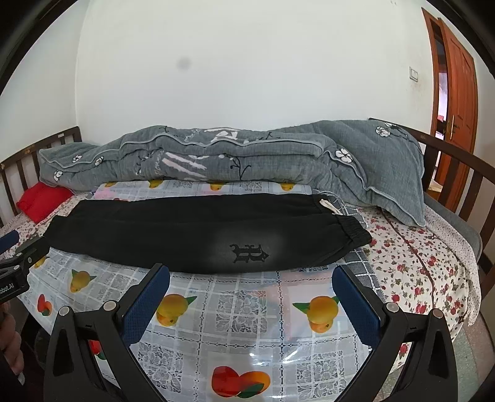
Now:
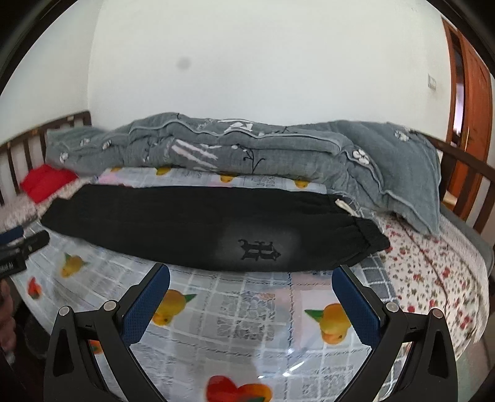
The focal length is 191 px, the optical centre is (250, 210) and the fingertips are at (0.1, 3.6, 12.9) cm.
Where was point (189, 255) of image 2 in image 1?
[186, 262]
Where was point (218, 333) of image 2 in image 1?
[218, 328]
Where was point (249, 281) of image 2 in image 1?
[242, 281]
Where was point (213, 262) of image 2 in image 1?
[208, 266]
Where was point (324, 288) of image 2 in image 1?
[310, 283]
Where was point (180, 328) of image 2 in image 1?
[184, 327]
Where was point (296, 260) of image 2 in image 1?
[283, 260]
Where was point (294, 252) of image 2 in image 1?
[281, 252]
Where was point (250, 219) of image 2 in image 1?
[239, 225]
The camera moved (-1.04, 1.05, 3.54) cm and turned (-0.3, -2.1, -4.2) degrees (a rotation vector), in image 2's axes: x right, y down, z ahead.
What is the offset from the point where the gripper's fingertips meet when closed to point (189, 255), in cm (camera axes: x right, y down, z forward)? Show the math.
Same point in image 1: (186, 262)
Lens distortion: small
With the camera's turn undone = (186, 262) rotated by (0.3, 2.1, 4.2) degrees = (190, 256)
Parallax in x = 190 - 189 = 1 px, too small to triangulate
Depth by eye ≈ 30.5 cm
Right of the camera ≈ -10.4 cm
Down from the camera ≈ 7.7 cm
From the fingertips = (right, down, depth) - fingertips = (-10.4, 7.7, 30.5) - (0.1, 3.6, 12.9) = (-10.5, 4.1, 17.6) cm
Would closing now pinch that exact spot? no
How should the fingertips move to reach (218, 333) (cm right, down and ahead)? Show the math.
Same point in image 1: (218, 328)
Lens distortion: too large to triangulate
Depth by eye ≈ 20.9 cm
Right of the camera ≈ -4.2 cm
Down from the camera ≈ 15.9 cm
From the fingertips = (right, down, depth) - fingertips = (-4.2, 15.9, 20.9) - (0.1, 3.6, 12.9) = (-4.3, 12.3, 8.0) cm
Would closing now pinch that exact spot? no
